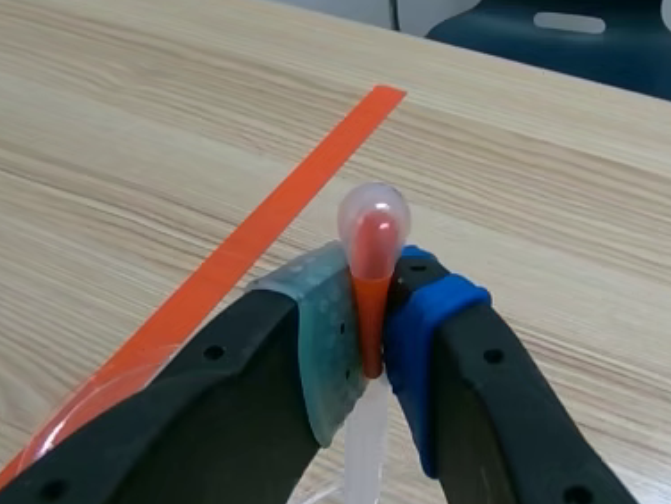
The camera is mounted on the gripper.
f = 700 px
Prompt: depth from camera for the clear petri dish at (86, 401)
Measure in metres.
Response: The depth is 0.26 metres.

